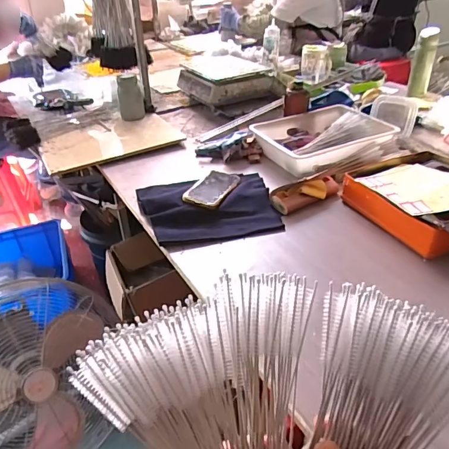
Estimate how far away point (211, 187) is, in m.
0.912
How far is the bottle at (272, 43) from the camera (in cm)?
154.6
